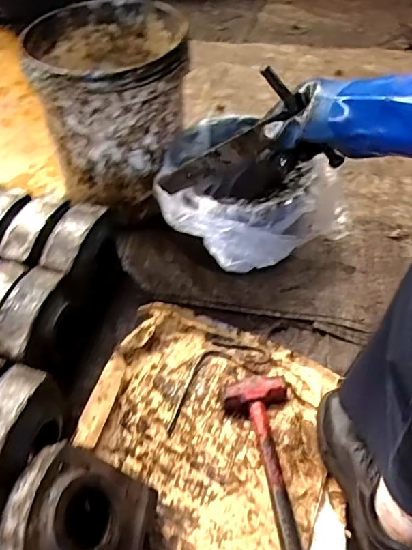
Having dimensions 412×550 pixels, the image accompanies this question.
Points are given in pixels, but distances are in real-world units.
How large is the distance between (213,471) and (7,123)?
1.009 meters

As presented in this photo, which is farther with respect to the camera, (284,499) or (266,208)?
(266,208)

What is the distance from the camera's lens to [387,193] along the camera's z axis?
1072 mm

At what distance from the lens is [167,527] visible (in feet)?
2.194

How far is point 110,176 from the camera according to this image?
3.006 ft

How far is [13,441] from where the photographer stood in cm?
59.1

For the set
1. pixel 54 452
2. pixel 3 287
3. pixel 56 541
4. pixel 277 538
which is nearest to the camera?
pixel 56 541

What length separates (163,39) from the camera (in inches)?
37.46

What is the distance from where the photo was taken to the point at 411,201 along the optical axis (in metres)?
1.055

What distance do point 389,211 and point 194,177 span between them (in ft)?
1.815

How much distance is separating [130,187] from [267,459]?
0.556m

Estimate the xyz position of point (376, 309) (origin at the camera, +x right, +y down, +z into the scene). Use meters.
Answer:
(0.316, 0.065, 0.905)

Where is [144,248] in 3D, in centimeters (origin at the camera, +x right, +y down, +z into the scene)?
(-12.8, -5.6, 100.1)

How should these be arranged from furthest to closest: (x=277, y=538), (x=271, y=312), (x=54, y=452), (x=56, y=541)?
1. (x=271, y=312)
2. (x=277, y=538)
3. (x=54, y=452)
4. (x=56, y=541)

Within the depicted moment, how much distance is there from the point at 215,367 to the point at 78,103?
19.80 inches

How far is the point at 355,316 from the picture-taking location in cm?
88.8

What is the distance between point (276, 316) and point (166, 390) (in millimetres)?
251

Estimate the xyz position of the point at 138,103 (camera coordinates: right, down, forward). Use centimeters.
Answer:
(-11.3, -28.7, 80.9)

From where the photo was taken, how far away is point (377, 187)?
107.7 centimetres

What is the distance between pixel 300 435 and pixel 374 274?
366 millimetres

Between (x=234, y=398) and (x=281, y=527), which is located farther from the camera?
(x=234, y=398)

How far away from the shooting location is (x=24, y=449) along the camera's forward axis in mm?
601

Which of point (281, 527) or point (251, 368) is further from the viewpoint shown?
point (251, 368)
